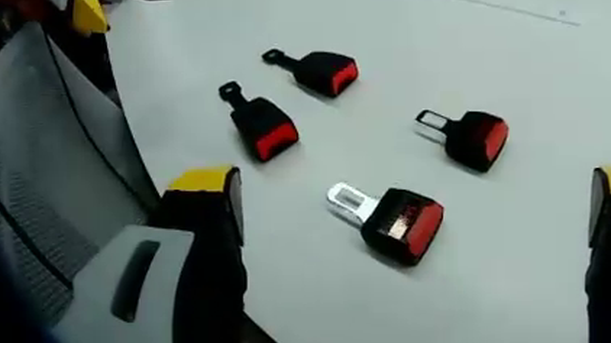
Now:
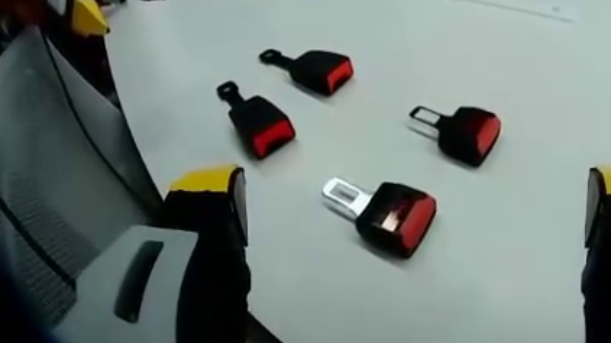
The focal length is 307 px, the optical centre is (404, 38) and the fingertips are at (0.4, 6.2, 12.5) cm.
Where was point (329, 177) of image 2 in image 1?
[334, 182]
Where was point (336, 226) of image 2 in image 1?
[341, 232]
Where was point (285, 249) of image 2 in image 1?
[288, 254]
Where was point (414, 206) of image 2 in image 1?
[421, 212]
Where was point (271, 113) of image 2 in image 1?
[274, 115]
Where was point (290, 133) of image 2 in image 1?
[294, 136]
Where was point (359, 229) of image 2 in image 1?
[365, 236]
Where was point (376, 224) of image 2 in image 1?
[383, 231]
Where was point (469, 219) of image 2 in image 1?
[476, 225]
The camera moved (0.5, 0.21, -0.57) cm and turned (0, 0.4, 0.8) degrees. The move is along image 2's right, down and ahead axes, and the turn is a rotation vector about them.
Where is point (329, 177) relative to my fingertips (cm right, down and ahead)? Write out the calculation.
Same point in image 1: (334, 182)
Lens distortion: too large to triangulate
Depth ≈ 25.1 cm
Right of the camera ≈ -6.8 cm
Down from the camera ≈ 12.6 cm
From the fingertips = (right, down, depth) - fingertips = (-6.8, 12.6, 25.1) - (0.4, 6.2, 12.5) = (-7.2, 6.4, 12.6) cm
Between the fingers? no
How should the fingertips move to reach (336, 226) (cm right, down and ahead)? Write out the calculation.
Same point in image 1: (341, 232)
Lens distortion: too large to triangulate
Depth ≈ 20.6 cm
Right of the camera ≈ -5.4 cm
Down from the camera ≈ 15.0 cm
From the fingertips = (right, down, depth) - fingertips = (-5.4, 15.0, 20.6) - (0.4, 6.2, 12.5) = (-5.8, 8.8, 8.1) cm
Between the fingers? no
